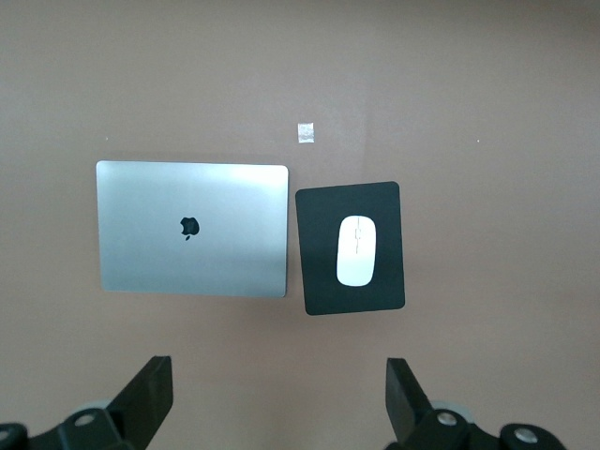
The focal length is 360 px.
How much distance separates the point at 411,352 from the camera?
0.605 metres

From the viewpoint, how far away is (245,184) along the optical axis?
1.857 feet

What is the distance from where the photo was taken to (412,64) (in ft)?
1.783

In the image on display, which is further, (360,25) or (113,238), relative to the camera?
(113,238)

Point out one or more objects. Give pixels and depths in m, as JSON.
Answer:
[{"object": "closed silver laptop", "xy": [192, 228], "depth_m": 0.579}, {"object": "white mouse", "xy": [356, 249], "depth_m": 0.583}]

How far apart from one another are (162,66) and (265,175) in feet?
0.760

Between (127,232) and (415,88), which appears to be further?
(127,232)

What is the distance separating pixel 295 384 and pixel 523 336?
38.8 cm

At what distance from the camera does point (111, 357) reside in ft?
2.047

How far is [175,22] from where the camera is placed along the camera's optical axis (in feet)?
1.793

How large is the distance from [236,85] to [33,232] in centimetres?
41.6

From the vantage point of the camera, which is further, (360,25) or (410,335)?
(410,335)

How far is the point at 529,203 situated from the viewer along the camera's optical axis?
56.6 cm

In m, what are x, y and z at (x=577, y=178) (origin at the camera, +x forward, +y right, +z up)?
(0.558, 0.425, 0.078)

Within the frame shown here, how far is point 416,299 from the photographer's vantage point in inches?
23.33

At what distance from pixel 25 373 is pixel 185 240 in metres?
0.385

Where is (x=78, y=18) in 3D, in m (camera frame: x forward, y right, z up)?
(0.551, -0.343, 0.322)

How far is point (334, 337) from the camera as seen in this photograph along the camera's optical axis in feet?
1.987
